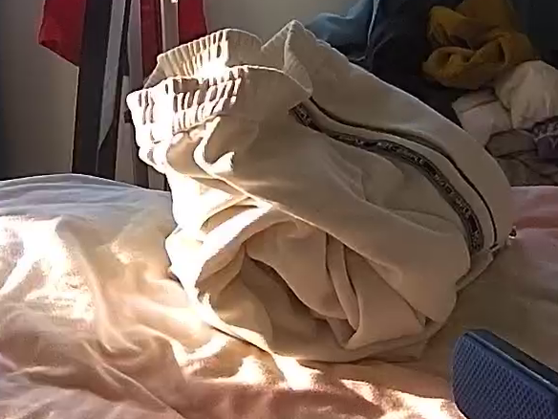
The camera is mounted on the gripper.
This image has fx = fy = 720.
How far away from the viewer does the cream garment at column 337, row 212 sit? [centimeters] The cream garment at column 337, row 212 is at a depth of 45.2 centimeters.
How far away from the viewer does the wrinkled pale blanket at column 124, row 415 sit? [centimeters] The wrinkled pale blanket at column 124, row 415 is at a depth of 41.5 centimeters.
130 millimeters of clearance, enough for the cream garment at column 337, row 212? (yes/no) no
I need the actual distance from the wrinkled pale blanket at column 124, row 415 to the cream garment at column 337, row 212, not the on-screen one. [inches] The wrinkled pale blanket at column 124, row 415 and the cream garment at column 337, row 212 are 7.3 inches apart.
